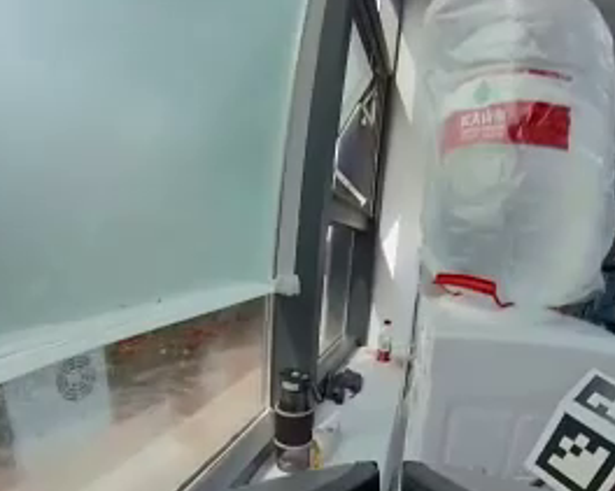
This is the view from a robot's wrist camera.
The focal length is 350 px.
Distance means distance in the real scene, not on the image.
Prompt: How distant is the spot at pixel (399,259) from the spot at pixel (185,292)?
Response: 135.9 cm

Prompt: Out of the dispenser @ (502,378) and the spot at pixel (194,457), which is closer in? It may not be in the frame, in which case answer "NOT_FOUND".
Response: the dispenser @ (502,378)

